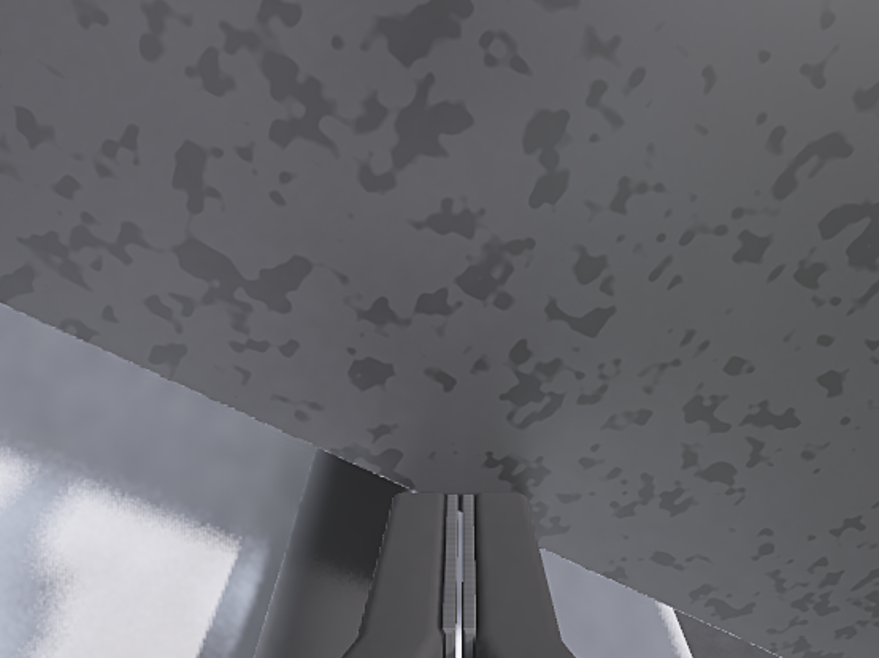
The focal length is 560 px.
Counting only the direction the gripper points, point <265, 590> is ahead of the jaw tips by 8.6 in.
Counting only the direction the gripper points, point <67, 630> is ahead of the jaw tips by 5.7 in.
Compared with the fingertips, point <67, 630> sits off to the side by 9.3 in left.
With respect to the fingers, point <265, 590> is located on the left.
